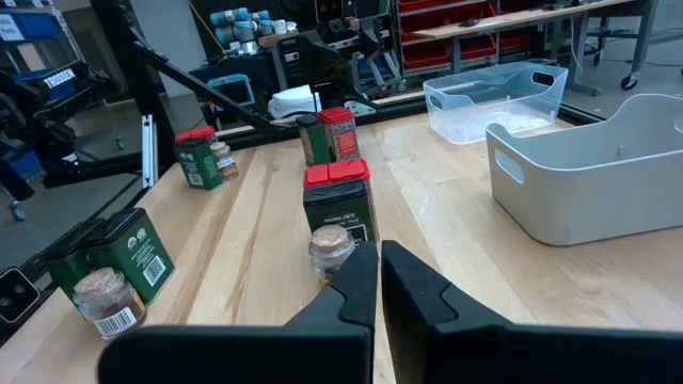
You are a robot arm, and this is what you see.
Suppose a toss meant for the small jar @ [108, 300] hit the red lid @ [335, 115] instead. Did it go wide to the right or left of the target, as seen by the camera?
Right.
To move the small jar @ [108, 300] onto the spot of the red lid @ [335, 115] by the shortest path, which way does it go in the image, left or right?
Right.
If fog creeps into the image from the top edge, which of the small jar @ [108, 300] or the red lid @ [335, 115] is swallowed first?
The red lid.
